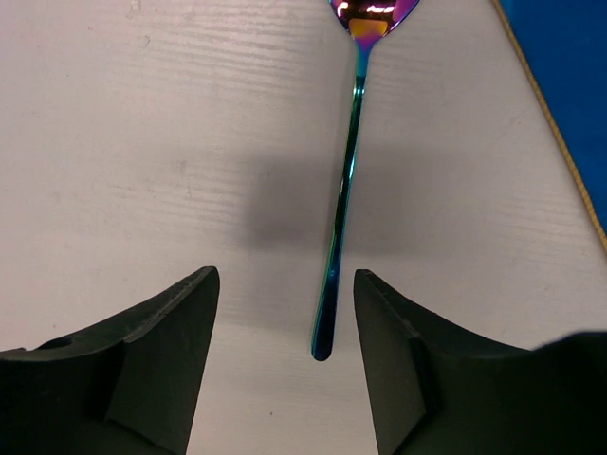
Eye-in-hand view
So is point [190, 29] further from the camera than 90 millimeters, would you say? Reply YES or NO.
YES

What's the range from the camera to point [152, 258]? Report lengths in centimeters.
18.4 centimeters

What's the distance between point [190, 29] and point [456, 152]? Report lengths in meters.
0.118 meters

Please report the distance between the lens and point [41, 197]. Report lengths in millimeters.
175 millimeters

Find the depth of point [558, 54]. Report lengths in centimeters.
13.5 centimeters

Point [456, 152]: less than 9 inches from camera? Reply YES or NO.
YES

